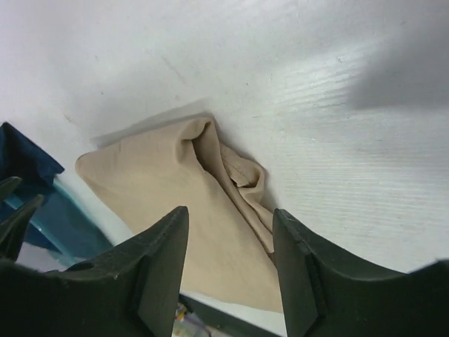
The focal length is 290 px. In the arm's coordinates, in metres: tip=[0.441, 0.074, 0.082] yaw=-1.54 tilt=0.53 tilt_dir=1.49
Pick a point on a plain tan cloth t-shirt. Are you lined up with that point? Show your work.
Plain tan cloth t-shirt: at (155, 171)
Going straight down, the gripper lands at: (287, 134)
Offset right in the image ≈ -0.105 m
Offset up in the image ≈ -0.064 m
Image right, in the arm's axes = (cos(yaw), sin(yaw)) = (cos(-1.54), sin(-1.54)) = (0.031, -1.000)
Image up, in the arm's axes = (-sin(yaw), cos(yaw)) = (1.000, 0.031)
Move = offset right × image right + offset up × image up = -0.105 × (0.031, -1.000) + (-0.064) × (1.000, 0.031) = (-0.067, 0.103) m
New position = tip + move = (0.441, 0.074) + (-0.067, 0.103) = (0.374, 0.177) m
Length of the move = √((-0.067)² + 0.103²) = 0.123 m
Lined up (within 0.02 m)? 0.123 ≥ 0.02, so no
